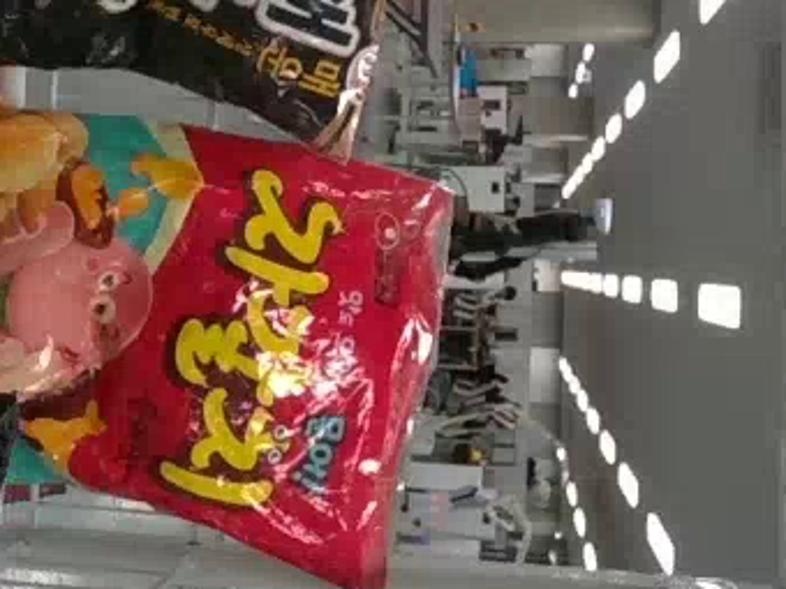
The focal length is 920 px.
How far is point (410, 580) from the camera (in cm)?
38.2
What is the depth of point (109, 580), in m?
0.396
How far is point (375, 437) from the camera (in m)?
0.368
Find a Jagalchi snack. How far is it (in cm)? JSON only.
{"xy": [206, 306], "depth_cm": 34.4}
